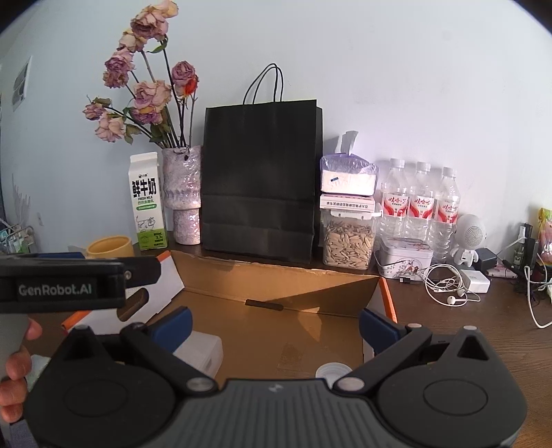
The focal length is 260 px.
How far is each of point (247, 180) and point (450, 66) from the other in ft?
1.828

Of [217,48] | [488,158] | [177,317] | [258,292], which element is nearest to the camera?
[177,317]

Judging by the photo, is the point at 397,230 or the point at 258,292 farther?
the point at 397,230

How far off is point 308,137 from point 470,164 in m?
0.392

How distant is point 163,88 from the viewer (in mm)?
406

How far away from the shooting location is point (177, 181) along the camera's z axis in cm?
54.4

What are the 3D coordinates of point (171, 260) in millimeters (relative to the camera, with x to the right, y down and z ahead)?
(-170, 18, 392)

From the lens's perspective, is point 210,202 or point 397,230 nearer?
point 397,230

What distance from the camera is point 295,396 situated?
5.2 centimetres

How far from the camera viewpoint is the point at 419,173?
480 mm

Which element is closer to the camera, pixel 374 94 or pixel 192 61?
pixel 374 94

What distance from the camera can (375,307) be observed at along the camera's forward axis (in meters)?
0.300

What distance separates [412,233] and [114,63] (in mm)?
728

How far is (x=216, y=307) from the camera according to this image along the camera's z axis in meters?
0.373

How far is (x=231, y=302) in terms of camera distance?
15.28 inches

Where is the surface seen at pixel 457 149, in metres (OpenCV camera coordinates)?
(0.413, -0.228, 0.447)

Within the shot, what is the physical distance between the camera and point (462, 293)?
0.379 metres

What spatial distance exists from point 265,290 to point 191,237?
0.317 metres

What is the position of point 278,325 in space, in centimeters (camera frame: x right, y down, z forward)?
(0.2, 10.4, 34.0)

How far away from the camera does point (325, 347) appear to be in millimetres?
296

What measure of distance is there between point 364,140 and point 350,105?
8.6 cm

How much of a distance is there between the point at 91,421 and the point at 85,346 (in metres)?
0.043

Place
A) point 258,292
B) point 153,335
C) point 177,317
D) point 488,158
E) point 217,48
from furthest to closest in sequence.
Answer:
point 217,48, point 488,158, point 258,292, point 177,317, point 153,335
